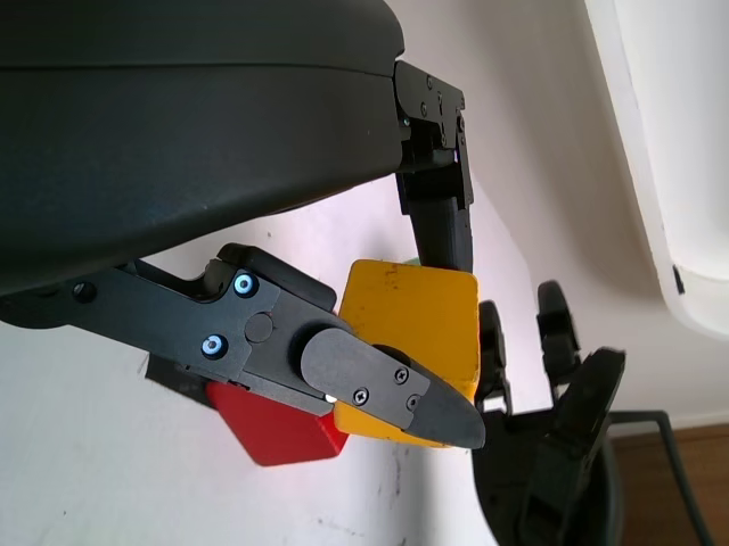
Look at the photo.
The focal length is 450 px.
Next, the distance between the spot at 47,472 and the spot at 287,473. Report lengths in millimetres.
112 millimetres
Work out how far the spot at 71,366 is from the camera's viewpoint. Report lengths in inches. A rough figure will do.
6 inches
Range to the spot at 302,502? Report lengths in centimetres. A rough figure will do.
23 centimetres
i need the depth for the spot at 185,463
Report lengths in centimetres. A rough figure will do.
18 centimetres
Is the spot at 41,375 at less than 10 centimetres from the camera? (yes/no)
no
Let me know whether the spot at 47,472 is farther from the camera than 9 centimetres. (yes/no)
yes
